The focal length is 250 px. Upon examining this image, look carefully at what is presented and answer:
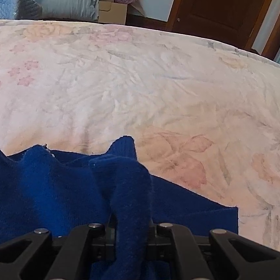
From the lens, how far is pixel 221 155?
0.933 ft

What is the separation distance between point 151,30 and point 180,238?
1.648 feet

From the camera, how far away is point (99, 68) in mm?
359

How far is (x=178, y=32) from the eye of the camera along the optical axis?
2.159 meters

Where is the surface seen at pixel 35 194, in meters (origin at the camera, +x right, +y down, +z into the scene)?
(-0.074, 0.038, 0.160)

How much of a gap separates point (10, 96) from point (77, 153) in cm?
13.4

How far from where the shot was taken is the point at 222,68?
0.449 metres

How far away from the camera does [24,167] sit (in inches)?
6.94

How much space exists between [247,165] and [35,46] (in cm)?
38.1

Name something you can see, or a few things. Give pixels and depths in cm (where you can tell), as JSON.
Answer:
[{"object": "bed", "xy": [165, 94], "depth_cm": 34.6}, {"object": "blue garment", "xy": [54, 189]}]

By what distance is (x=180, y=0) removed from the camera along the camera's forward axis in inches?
76.19

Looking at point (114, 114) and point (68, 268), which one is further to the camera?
point (114, 114)

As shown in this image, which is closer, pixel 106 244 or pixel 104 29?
pixel 106 244

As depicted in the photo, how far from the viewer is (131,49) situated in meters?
0.420

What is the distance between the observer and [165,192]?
0.210 meters

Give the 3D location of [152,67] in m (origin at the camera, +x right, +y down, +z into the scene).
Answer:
(0.021, -0.119, 0.390)

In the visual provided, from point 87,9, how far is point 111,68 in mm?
1458

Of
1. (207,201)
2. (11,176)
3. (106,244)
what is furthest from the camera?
(207,201)
